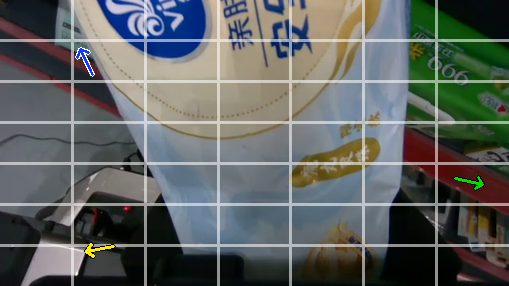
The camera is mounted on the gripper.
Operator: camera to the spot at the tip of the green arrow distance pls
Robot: 31 centimeters
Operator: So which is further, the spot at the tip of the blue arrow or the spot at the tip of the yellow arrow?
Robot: The spot at the tip of the blue arrow
